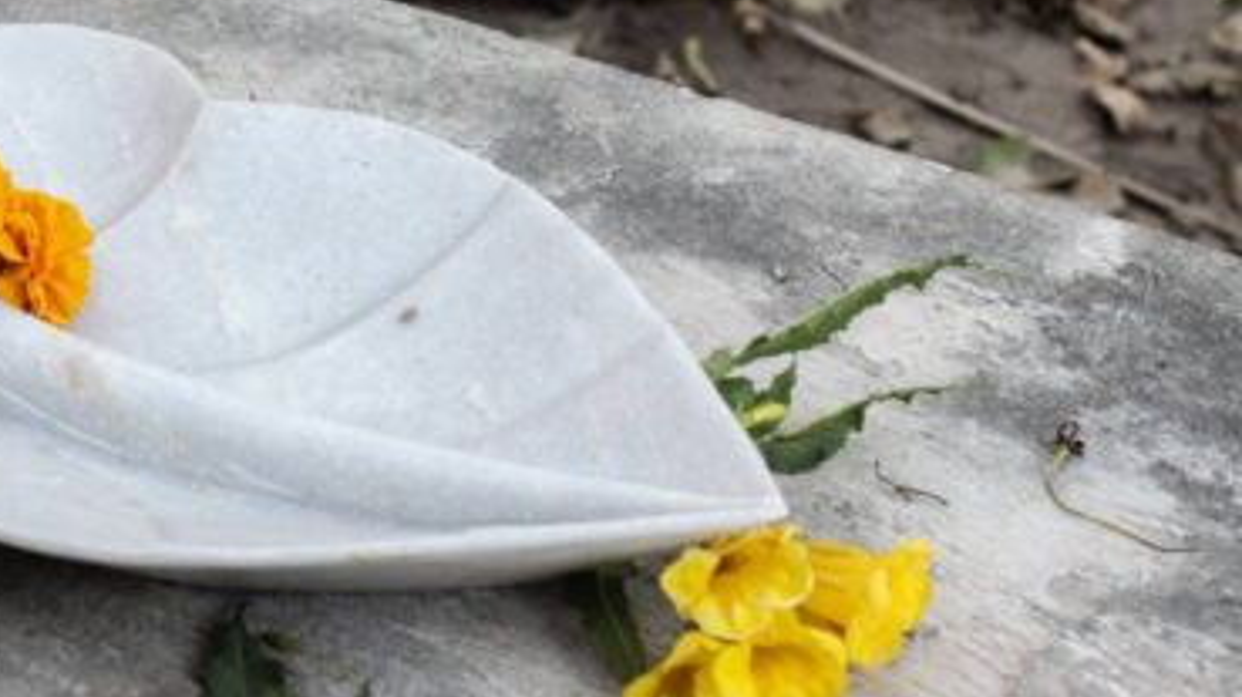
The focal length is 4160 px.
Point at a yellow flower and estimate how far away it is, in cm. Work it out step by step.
Position in the image: (745, 675)
Endpoints: (627, 691), (846, 665)
Apparent span = sqrt((846 - 627)^2 + (691 - 665)^2) = 221 px
True span ≈ 5.0 cm
Depth = focal length * true span / apparent span = 4160 * 5.0 / 221 = 94.1 cm
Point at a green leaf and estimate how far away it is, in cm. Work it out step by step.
Position in the image: (829, 318)
Endpoints: (708, 372), (967, 257)
Apparent span = sqrt((967 - 708)^2 + (372 - 257)^2) = 283 px
True span ≈ 6.9 cm
Depth = focal length * true span / apparent span = 4160 * 6.9 / 283 = 101.4 cm
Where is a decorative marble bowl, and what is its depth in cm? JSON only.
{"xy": [186, 351], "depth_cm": 103.2}
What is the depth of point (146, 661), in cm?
97.2
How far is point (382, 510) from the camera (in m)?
0.961
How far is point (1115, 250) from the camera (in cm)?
109.9
